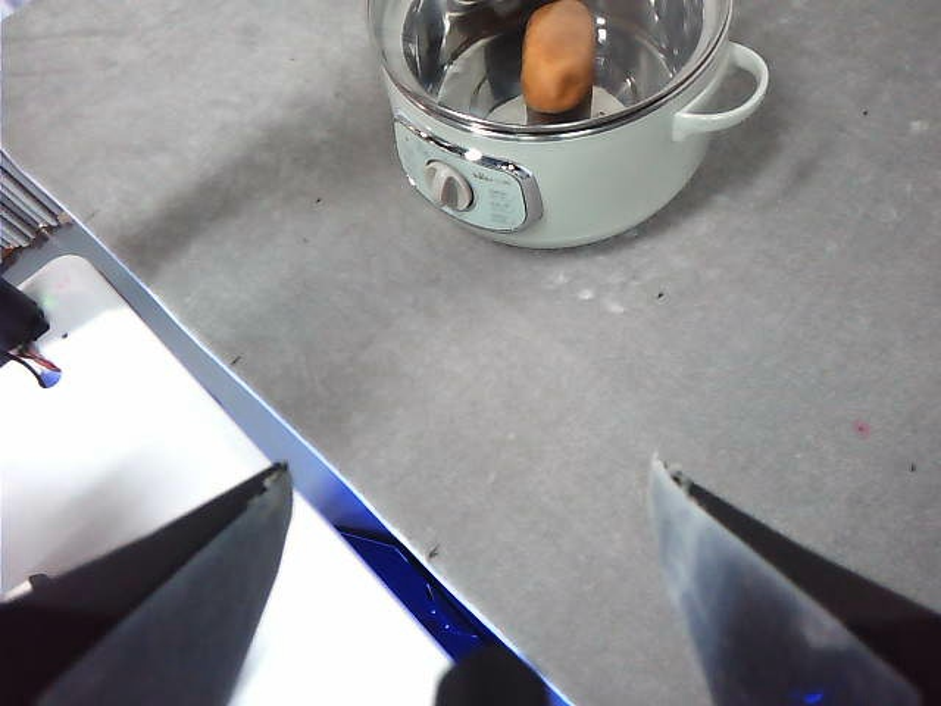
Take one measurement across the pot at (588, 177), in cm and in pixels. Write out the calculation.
Physical span ≈ 22.6 cm
Edges: (393, 125), (737, 125)
Apparent span = 737 − 393 = 344 px
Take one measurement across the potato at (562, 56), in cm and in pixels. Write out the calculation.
Physical span ≈ 5.0 cm
Edges: (524, 56), (593, 56)
Apparent span = 593 − 524 = 69 px
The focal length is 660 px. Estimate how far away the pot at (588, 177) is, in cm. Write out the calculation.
Depth = focal length × physical span / apparent span = 660 × 22.6 / 344 = 43.4 cm
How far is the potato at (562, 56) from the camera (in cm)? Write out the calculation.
Depth = focal length × physical span / apparent span = 660 × 5.0 / 69 = 47.8 cm
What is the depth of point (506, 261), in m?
0.523
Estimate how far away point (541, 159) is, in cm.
41.3
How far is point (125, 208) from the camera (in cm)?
59.6
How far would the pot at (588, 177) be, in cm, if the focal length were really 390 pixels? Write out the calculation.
Depth = focal length × physical span / apparent span = 390 × 22.6 / 344 = 25.6 cm
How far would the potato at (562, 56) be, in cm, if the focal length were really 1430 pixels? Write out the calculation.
Depth = focal length × physical span / apparent span = 1430 × 5.0 / 69 = 103.6 cm
